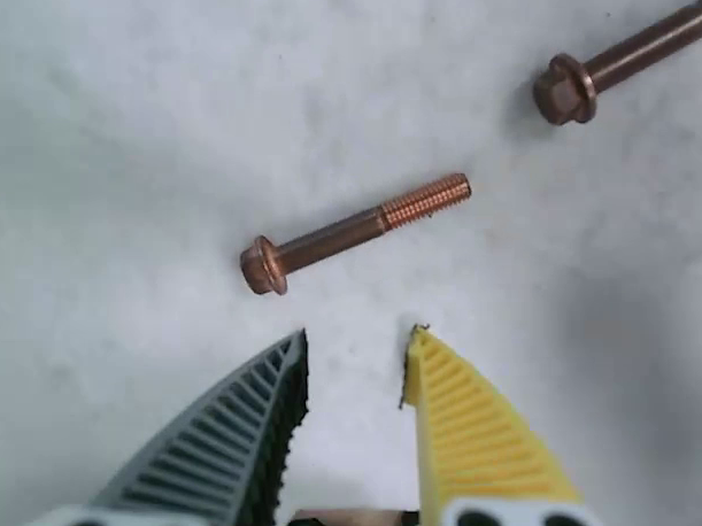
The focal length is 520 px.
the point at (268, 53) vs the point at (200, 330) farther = point at (200, 330)
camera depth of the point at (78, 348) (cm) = 18.5
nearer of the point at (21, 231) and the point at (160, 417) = point at (21, 231)
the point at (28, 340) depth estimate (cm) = 18.3
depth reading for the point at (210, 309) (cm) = 17.9
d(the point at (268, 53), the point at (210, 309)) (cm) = 8.6
